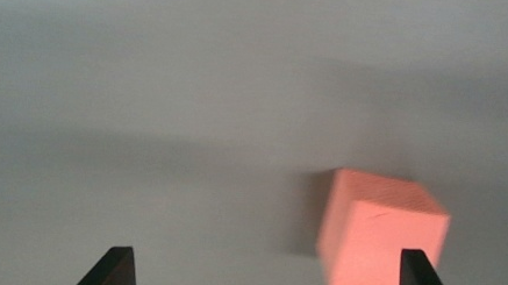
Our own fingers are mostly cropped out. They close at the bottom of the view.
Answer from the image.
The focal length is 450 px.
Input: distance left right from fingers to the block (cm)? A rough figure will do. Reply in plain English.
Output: 6 centimeters to the right, roughly.
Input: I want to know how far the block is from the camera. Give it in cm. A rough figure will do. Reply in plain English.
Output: It's roughly 27 centimeters from the lens.
